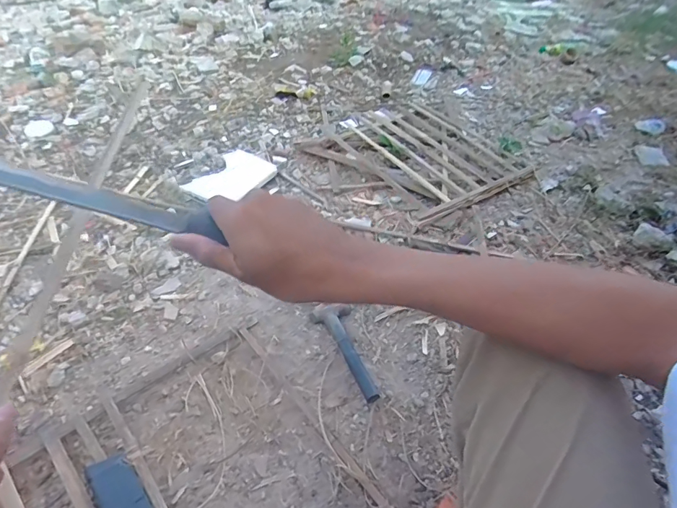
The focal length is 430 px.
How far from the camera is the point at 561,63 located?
73.36 inches

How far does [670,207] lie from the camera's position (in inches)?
49.81

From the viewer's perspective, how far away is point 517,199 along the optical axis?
1.237 m

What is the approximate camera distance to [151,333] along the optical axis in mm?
869

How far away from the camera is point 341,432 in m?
0.734

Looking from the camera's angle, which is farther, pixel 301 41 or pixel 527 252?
pixel 301 41

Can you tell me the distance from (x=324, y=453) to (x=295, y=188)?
724mm

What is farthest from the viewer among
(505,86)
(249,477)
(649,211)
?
(505,86)

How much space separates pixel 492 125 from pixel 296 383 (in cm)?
117.8

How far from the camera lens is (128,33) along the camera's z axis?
1752mm

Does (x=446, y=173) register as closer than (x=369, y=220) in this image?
No

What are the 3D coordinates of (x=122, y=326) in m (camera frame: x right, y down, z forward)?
(-0.444, 0.149, 0.875)

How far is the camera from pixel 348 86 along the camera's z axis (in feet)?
5.266

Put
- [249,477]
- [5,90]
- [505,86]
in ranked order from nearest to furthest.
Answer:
[249,477] < [5,90] < [505,86]

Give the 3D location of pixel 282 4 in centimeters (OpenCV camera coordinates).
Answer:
(-28.6, -127.7, 218.3)

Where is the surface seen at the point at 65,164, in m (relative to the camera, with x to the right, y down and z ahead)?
(-0.765, -0.250, 1.194)

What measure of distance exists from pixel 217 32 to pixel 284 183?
1037mm

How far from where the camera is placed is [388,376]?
817mm

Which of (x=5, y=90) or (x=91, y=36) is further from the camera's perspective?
(x=91, y=36)

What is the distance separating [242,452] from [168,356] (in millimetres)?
248

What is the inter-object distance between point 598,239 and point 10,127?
5.616 feet

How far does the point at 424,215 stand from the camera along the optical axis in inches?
45.93

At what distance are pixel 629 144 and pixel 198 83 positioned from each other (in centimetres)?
154.3
